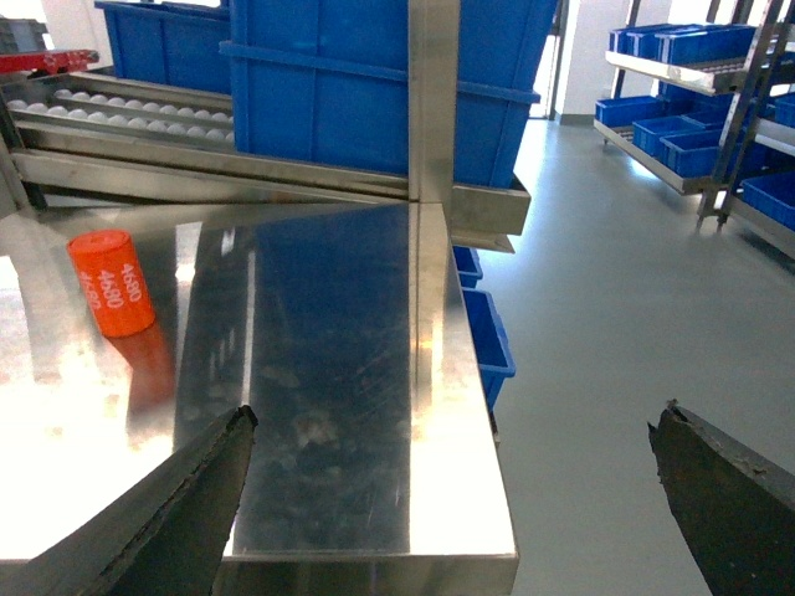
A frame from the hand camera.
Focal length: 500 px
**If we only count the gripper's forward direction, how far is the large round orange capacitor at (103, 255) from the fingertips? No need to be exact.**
Roughly 29cm

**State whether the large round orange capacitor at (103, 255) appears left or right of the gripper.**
Left

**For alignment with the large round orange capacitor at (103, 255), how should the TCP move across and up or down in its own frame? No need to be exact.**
26cm left; 9cm down

